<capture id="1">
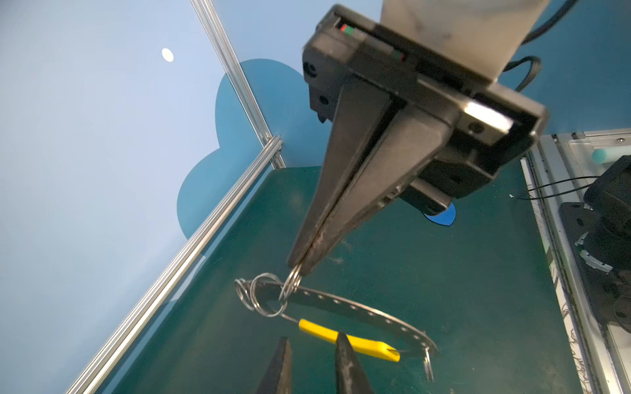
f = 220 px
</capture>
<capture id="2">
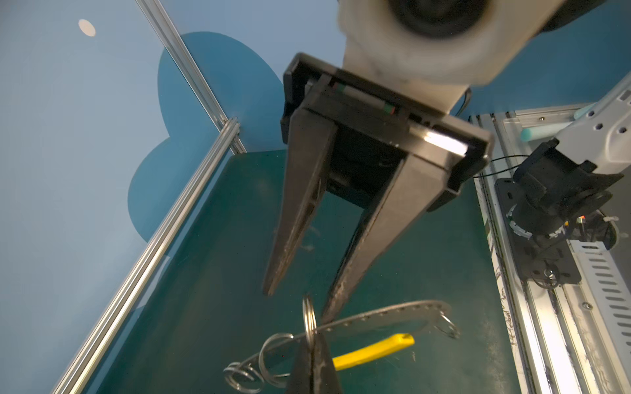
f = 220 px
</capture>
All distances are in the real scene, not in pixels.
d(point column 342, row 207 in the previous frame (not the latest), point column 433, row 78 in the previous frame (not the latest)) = 6 cm.
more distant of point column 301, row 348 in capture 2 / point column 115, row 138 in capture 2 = Point column 115, row 138 in capture 2.
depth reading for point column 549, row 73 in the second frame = 48 cm.
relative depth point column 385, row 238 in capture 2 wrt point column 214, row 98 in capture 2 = -56 cm.
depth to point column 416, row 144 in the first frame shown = 8 cm.
